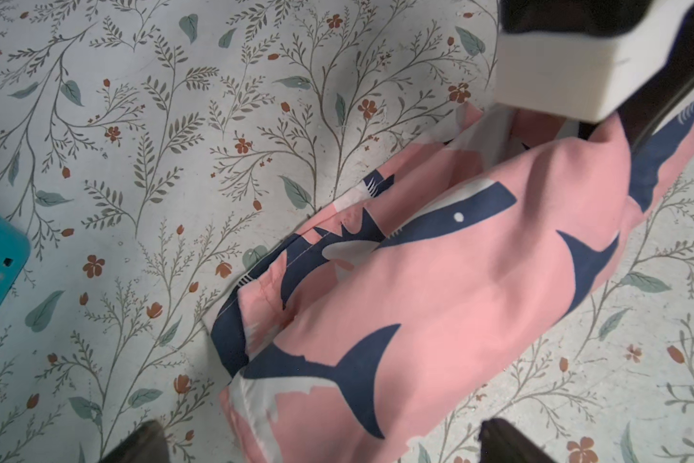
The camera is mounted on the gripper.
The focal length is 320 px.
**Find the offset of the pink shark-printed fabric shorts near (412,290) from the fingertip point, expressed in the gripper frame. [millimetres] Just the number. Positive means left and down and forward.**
-38, -13, 51

